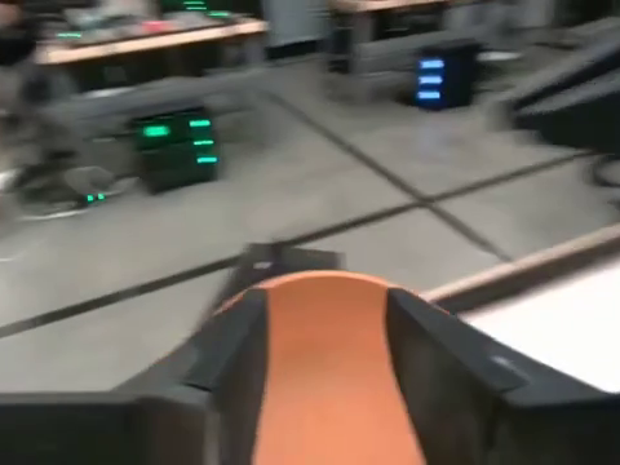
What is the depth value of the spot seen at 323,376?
23 centimeters
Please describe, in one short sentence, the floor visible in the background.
The floor is grey and is crossed by dark lines.
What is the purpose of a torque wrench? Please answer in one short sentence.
A torque wrench is used to tighten fasteners to a specified torque.
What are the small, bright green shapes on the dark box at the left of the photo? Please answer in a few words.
Glowing green lights.
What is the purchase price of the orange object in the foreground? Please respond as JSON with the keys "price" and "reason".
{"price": null, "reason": "The price of the orange object cannot be determined from the photo."}
